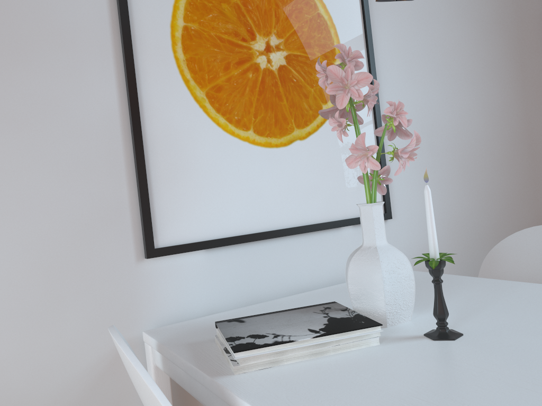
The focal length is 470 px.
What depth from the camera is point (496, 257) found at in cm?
152

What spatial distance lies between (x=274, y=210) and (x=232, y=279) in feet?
0.72

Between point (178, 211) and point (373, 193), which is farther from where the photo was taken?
point (178, 211)

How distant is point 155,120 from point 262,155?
1.01 feet

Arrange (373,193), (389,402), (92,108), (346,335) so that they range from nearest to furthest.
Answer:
(389,402) → (346,335) → (373,193) → (92,108)

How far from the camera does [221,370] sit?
30.4 inches

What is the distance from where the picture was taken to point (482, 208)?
1.75 meters

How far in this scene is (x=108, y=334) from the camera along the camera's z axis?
1.07 m

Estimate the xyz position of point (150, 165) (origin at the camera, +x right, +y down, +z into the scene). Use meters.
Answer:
(-0.26, -0.08, 1.12)

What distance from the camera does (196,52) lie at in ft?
3.94

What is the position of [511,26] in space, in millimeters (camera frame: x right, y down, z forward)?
(1035, -698, 1907)

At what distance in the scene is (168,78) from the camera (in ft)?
3.80

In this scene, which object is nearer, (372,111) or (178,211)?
(178,211)

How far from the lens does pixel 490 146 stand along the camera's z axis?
1.80 metres

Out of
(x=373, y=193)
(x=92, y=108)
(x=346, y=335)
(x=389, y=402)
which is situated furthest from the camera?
(x=92, y=108)

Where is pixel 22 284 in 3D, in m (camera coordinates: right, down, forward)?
(-0.49, 0.18, 0.99)

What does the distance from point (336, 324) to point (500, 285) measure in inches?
21.7

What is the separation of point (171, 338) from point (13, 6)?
788 mm

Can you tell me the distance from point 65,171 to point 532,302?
40.6 inches

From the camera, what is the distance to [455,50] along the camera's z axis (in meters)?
1.73

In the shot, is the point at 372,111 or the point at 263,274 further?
the point at 372,111

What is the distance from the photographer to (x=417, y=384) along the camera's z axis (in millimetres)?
638

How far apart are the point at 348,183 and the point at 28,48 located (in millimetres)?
919
